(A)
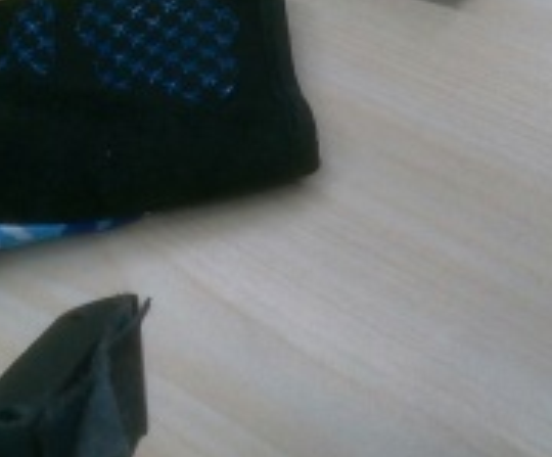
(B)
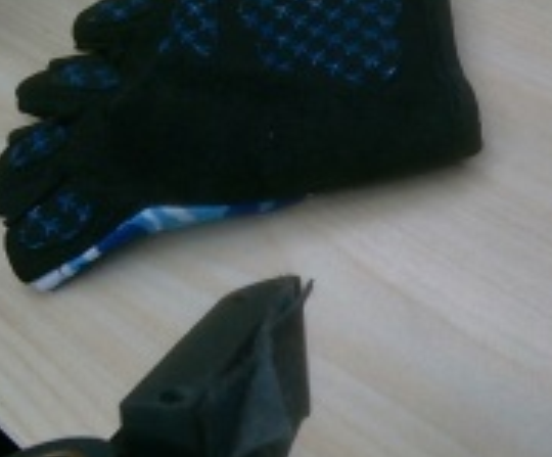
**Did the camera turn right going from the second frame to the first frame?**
Yes

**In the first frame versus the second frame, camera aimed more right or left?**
Right

